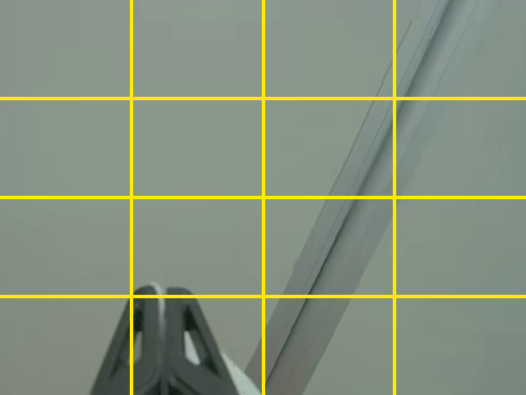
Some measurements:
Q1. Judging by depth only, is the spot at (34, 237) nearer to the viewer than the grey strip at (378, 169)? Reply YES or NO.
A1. YES

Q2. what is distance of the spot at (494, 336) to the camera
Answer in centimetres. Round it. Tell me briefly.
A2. Relative to the camera, the spot at (494, 336) sits at a depth of 51 cm.

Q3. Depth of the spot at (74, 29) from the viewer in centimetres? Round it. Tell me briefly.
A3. In camera coordinates, the spot at (74, 29) has a depth of 36 cm.

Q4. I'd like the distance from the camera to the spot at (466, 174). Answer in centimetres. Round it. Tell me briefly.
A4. Relative to the camera, the spot at (466, 174) sits at a depth of 49 cm.

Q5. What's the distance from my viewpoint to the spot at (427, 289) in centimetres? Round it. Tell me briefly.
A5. The z-distance from the camera to the spot at (427, 289) is 49 cm.

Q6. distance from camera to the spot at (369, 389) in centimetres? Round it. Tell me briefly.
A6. In camera coordinates, the spot at (369, 389) has a depth of 49 cm.

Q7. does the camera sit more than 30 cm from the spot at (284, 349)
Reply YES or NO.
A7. YES

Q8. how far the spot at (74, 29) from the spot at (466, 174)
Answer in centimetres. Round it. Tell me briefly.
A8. The spot at (74, 29) and the spot at (466, 174) sit about 37 cm from each other.

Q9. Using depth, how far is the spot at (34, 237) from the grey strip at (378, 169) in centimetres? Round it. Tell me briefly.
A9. The estimated distance from the grey strip at (378, 169) to the spot at (34, 237) is 30 cm.

